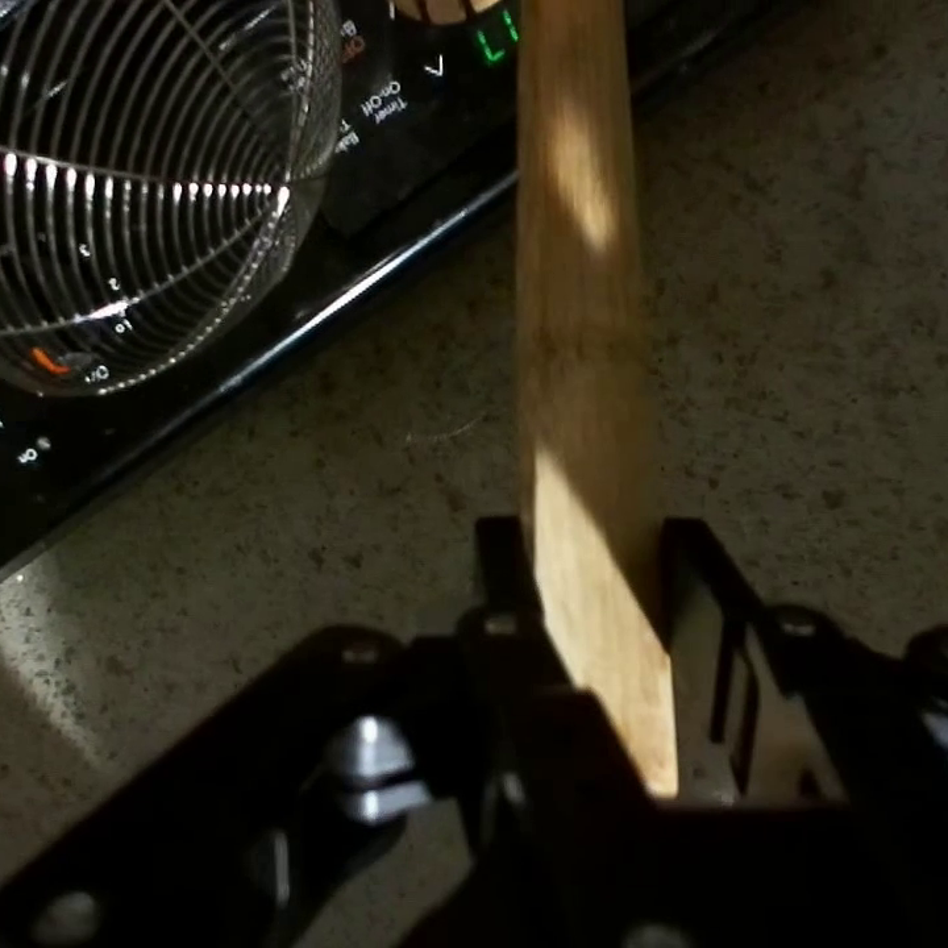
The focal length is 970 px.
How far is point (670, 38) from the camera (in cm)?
38.5
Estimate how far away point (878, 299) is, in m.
0.467
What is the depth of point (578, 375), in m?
0.172
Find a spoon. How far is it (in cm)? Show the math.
Pixel: (576, 303)
Edges: (516, 402), (651, 394)
Span in the image = √((651 - 516)² + (402 - 394)²) = 135 px
True span ≈ 2.4 cm
Distance from the camera = focal length × true span / span in the image = 970 × 2.4 / 135 = 17.2 cm
